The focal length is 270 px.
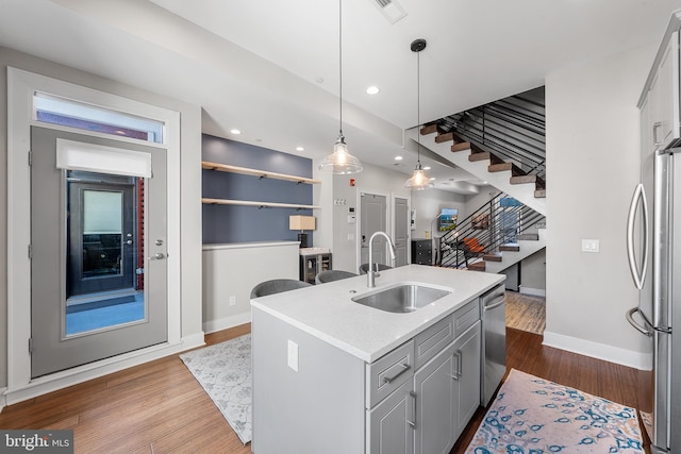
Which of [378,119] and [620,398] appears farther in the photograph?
[378,119]

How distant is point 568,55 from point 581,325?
268 cm

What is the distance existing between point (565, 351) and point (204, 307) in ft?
13.4

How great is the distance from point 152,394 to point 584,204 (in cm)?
431

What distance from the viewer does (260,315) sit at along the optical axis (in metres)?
1.51

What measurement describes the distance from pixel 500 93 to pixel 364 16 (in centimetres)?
215

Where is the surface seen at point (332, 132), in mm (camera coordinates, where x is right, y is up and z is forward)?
(-111, 1314, 3678)

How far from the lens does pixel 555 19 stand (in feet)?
6.89

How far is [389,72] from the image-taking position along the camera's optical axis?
279 centimetres

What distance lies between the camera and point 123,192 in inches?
98.7

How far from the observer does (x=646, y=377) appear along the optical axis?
5.39 ft

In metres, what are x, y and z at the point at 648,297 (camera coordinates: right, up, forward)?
(1.85, -0.42, 1.59)

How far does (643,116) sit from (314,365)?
325cm

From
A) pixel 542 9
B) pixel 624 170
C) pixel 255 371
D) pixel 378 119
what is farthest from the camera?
pixel 378 119

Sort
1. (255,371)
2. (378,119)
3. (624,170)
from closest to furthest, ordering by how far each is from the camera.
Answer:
(255,371) < (624,170) < (378,119)

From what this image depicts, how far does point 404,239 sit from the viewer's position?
6.70 m

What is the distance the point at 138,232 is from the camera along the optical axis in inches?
102

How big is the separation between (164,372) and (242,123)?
112 inches

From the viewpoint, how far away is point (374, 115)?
383 cm

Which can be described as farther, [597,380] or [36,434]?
[597,380]

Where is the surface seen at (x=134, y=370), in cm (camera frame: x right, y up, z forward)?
(-191, -134, 246)

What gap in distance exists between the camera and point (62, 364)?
2.20m
